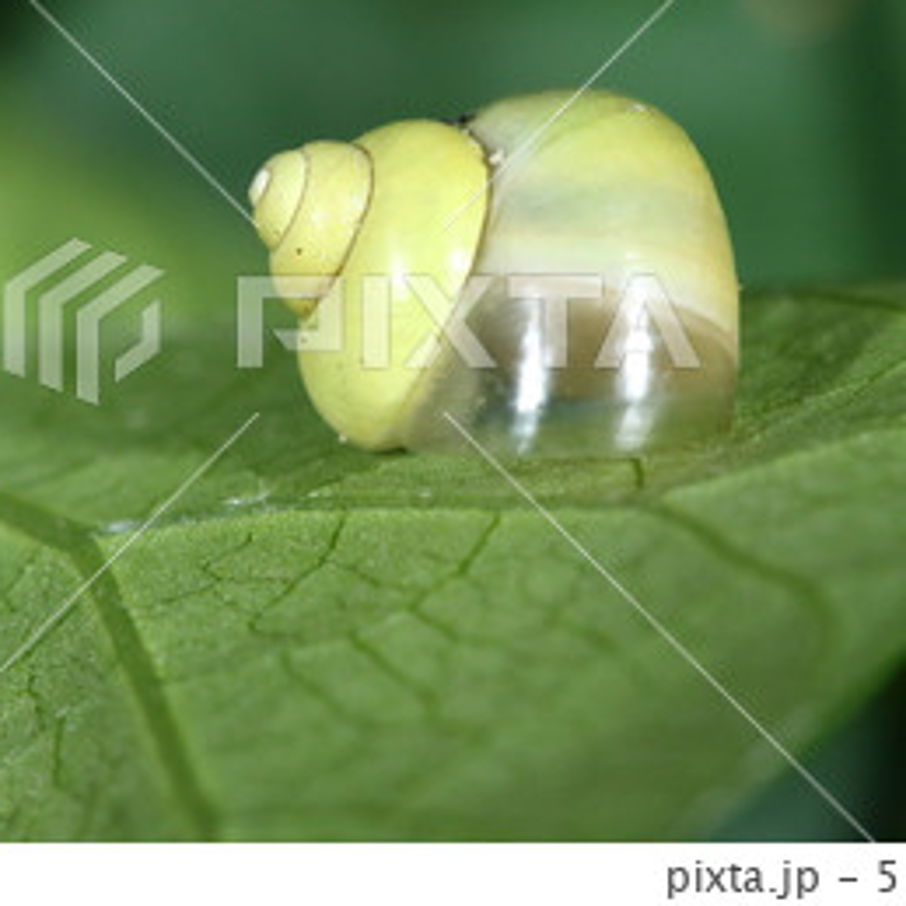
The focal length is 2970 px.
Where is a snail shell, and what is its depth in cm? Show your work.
Pixel: (508, 278)
Edges: (271, 253), (736, 302)
Size in pixels = √((736 − 271)² + (302 − 253)²) = 468 px
Physical size ≈ 1.8 cm
Distance from the camera = focal length × physical size / size in pixels = 2970 × 1.8 / 468 = 11.4 cm
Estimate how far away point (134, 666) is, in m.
0.10
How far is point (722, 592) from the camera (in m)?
0.10
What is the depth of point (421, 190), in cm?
11.6
